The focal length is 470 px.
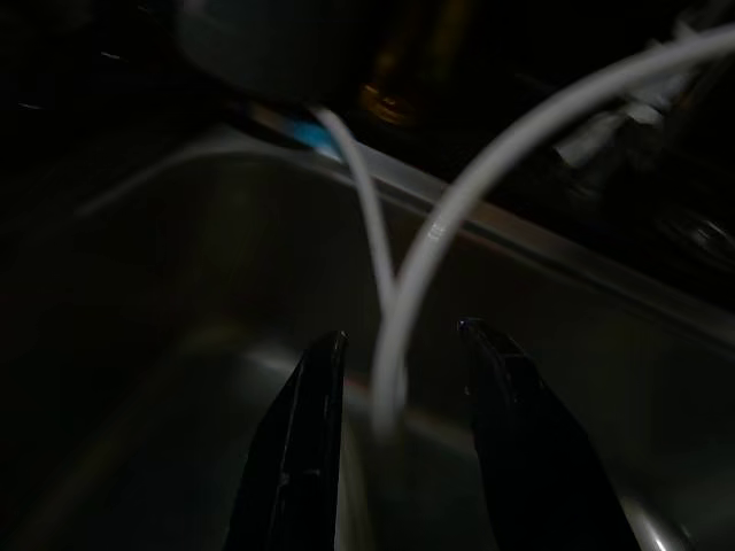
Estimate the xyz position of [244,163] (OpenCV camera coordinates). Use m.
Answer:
(-0.073, -0.061, 0.279)

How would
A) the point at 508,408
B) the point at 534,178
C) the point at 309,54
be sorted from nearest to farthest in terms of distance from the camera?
the point at 508,408, the point at 309,54, the point at 534,178

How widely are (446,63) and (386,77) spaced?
4.0cm

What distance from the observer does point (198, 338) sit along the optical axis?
0.33 meters

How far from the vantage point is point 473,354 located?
9.8cm

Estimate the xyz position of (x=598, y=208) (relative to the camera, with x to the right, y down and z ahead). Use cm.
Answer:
(16.0, -3.9, 31.5)

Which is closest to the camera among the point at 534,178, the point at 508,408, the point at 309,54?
the point at 508,408

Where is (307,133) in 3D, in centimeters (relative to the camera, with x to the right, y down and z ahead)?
(-3.6, -8.1, 28.7)

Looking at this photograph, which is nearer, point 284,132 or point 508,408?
point 508,408

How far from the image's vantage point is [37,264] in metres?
0.19

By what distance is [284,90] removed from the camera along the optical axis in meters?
0.27

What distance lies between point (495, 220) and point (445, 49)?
4.58 inches

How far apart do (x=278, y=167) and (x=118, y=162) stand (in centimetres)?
8.9

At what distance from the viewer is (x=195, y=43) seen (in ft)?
0.88

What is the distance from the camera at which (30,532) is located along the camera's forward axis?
9.54 inches

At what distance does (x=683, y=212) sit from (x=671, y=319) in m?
0.09

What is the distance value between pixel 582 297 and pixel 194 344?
10.50 inches

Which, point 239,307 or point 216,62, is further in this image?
point 239,307

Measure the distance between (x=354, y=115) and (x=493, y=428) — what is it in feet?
0.87

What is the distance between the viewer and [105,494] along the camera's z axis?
0.885ft

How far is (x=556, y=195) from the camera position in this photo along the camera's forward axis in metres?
0.32

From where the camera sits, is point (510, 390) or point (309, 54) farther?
point (309, 54)

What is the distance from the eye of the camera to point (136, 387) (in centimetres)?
30.2
